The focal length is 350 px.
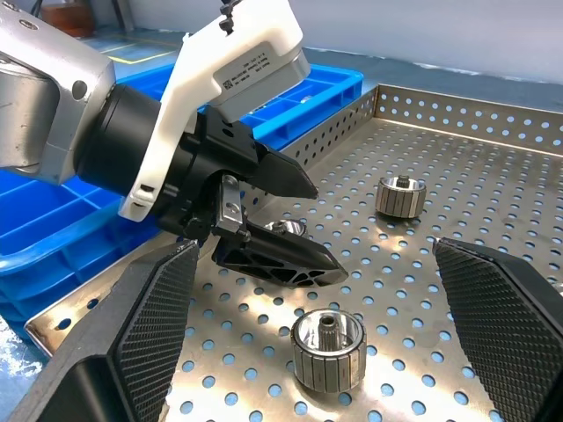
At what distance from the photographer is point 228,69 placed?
13.5 cm

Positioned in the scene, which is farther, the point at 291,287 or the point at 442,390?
the point at 291,287

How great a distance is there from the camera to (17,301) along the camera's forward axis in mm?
181

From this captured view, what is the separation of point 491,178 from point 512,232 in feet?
0.263

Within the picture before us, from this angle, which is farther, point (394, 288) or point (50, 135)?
point (394, 288)

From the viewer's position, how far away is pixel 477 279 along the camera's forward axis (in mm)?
82

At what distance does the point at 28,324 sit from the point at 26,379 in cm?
5.2

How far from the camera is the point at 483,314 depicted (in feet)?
0.259

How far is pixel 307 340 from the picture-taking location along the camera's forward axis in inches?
6.77

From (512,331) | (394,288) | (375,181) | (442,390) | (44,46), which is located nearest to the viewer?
(512,331)

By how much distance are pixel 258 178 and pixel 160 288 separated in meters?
0.159

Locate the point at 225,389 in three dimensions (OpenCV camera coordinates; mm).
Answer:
(-26, 92, 178)

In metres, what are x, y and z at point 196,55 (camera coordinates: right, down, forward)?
(-0.032, -0.063, 0.141)

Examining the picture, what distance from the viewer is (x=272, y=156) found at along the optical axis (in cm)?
22.1

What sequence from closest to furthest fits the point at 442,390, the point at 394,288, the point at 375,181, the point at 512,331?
the point at 512,331 → the point at 442,390 → the point at 394,288 → the point at 375,181

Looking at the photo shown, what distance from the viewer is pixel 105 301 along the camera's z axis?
6.9 centimetres

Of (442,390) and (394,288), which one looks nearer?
(442,390)

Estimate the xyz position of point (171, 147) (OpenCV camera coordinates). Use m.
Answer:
(-0.045, -0.027, 0.148)

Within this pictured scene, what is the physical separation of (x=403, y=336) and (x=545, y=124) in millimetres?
293

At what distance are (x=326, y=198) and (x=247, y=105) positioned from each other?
0.570 feet

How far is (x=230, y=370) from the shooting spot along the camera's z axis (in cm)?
18.6

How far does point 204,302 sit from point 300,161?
0.167 meters

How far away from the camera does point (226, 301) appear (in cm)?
22.1
